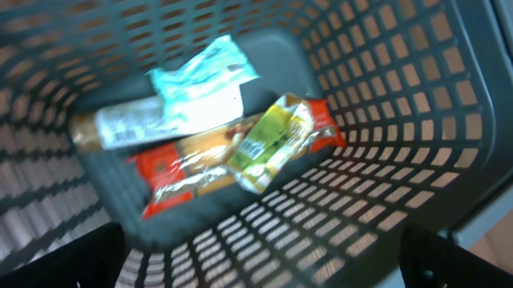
my fingertips and the red pasta packet at x=171, y=162: how far apart?
Approx. 254 millimeters.

Give me the side offset to the basket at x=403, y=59, measured from the fingertips.
164 millimeters right.

In the image, to point at the basket, up or down for the end effector?
Up.

Please say distance from gripper finger tip until the green packet at x=278, y=134.
Approx. 247 millimeters.

After going 100 millimeters forward, am I still short of the basket? (yes/no)
Yes.

